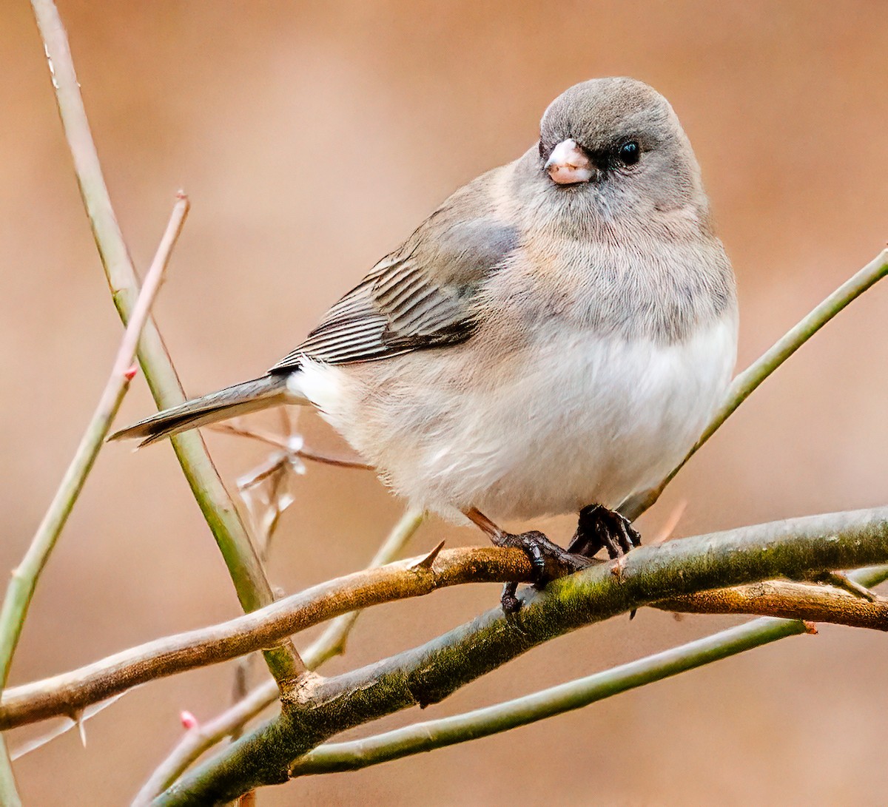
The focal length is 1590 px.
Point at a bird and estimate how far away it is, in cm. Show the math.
Location: (527, 335)
Edges: (146, 441), (705, 197)
Size in the image = √((705 - 146)² + (441 - 197)²) = 610 px
Physical size ≈ 13.2 cm
Depth = focal length × physical size / size in the image = 1590 × 13.2 / 610 = 34.4 cm
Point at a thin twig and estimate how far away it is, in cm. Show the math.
Location: (271, 688)
Edges: (132, 805), (422, 518)
Size in the image = √((422 - 132)² + (805 - 518)²) = 408 px
Physical size ≈ 7.2 cm
Depth = focal length × physical size / size in the image = 1590 × 7.2 / 408 = 28.1 cm
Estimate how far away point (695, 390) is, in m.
0.332
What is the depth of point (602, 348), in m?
0.328
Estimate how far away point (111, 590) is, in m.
0.473
